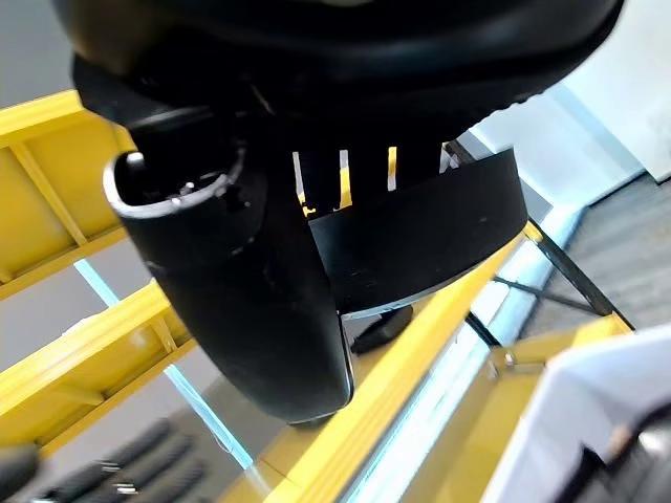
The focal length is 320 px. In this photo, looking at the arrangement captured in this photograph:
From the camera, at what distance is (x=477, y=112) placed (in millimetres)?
62

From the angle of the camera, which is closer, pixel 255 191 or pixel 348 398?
pixel 255 191

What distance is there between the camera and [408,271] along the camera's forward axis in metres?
0.09

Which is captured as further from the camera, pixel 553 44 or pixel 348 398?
pixel 348 398

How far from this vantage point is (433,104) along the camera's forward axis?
5.7 centimetres

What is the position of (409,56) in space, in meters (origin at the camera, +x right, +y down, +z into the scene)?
(0.011, -0.031, 0.048)

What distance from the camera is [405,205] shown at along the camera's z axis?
0.09m

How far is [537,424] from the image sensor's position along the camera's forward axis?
383mm

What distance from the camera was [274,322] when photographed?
2.51 inches

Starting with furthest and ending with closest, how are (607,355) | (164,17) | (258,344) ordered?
(607,355) > (258,344) > (164,17)

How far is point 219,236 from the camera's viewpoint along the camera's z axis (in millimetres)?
53

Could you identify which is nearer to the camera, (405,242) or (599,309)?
(405,242)

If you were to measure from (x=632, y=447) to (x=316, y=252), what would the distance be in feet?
1.54

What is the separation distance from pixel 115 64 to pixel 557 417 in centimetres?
52.0

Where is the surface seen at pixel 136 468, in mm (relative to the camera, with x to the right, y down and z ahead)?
(-145, 155, 232)

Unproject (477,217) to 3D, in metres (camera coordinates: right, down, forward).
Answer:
(0.042, -0.012, 0.092)

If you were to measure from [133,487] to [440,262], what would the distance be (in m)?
0.27

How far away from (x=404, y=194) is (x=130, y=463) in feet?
0.92

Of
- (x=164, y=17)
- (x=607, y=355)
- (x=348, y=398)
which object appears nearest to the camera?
(x=164, y=17)

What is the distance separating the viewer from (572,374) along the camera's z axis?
1.426ft

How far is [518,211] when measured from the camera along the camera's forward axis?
0.322 feet

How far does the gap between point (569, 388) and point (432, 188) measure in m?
0.48

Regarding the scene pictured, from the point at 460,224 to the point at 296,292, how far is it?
0.05m
